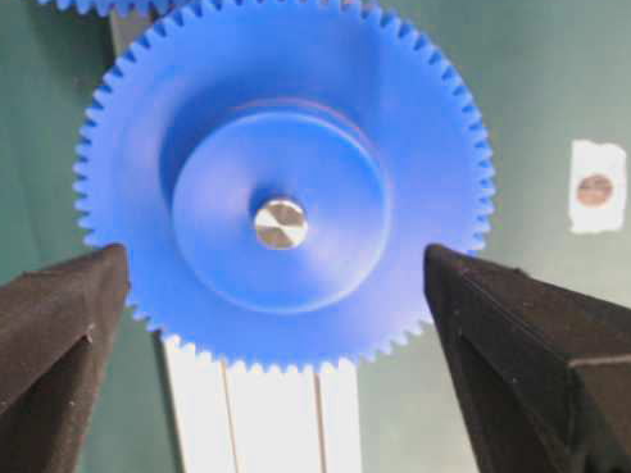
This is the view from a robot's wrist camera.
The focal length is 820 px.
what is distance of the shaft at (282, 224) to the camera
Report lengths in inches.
7.2

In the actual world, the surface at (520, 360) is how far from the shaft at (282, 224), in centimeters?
8.4

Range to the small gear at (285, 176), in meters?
0.184

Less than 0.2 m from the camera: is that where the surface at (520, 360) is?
Yes.

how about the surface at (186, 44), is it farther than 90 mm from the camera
Yes.

